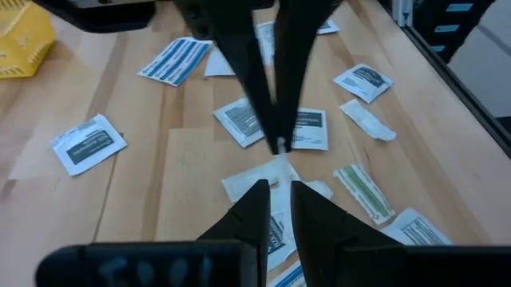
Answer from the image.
From the end effector's own viewpoint, up or down to point at the blue-striped strip at (174, 67)? Reply in plain English.
The answer is up.
How much more forward travel do the fingers need to be level with the blue-striped strip at (174, 67)? (Unit: centimetres) Reply in plain English.
Something like 22.6 cm.
What's the horizontal offset of the white packet at (84, 147) from the tool tip in this view? (Unit: centimetres) Reply in plain English.
Close to 17.0 cm to the left.
please estimate depth for the white packet at (84, 147)
(Unit: centimetres) Reply in plain English.
It's about 23.6 cm away.
For alignment with the blue-striped strip at (174, 67), what lateral step should the arm take? (Unit: centimetres) Reply in plain English.
11.1 cm to the left to line up with the blue-striped strip at (174, 67).
